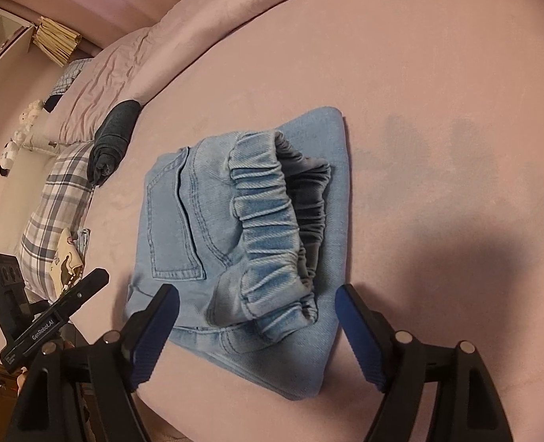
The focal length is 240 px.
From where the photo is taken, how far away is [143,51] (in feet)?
2.509

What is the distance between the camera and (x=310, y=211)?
147 mm

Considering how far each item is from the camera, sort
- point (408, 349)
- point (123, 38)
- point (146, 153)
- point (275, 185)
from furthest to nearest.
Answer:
point (123, 38), point (146, 153), point (275, 185), point (408, 349)

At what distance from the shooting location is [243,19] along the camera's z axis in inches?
15.49

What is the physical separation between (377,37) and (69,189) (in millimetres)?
917

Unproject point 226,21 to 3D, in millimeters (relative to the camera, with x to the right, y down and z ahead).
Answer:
(-92, -442, 400)

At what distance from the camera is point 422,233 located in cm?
12.5

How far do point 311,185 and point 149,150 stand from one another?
1.445 ft

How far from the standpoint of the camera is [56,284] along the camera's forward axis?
1.623 ft

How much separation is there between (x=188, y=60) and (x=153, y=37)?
597 mm

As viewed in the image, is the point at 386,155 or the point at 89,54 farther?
the point at 89,54

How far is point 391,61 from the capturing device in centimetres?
16.6

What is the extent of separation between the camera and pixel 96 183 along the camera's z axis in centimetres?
58.3

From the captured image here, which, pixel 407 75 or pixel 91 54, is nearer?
pixel 407 75

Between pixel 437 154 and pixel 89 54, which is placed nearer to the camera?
pixel 437 154

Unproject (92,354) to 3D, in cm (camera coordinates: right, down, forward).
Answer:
(-6.0, 4.5, 5.7)

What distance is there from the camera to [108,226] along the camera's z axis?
467mm

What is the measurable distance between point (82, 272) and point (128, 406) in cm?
66.2

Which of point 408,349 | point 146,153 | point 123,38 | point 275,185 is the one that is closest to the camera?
point 408,349

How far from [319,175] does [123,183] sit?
50.6 cm

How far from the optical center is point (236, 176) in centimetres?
11.9

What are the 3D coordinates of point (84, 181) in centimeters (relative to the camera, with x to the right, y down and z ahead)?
(-63.0, -14.1, 64.6)

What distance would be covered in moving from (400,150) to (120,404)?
0.190 metres
